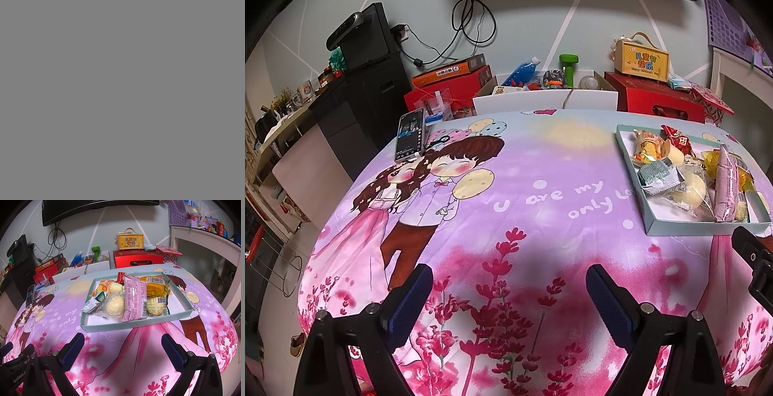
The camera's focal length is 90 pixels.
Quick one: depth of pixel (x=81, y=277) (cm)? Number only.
45.3
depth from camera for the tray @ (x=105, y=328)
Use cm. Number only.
20.9
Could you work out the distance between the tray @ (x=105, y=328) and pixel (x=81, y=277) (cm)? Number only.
36.9
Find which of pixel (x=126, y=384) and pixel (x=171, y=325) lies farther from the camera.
pixel (x=171, y=325)
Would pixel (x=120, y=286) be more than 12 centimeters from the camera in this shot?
yes
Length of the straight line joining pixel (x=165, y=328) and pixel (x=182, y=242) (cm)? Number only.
102.8
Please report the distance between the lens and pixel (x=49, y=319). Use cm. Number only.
25.6
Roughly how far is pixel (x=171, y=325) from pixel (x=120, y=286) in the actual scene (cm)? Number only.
19.0
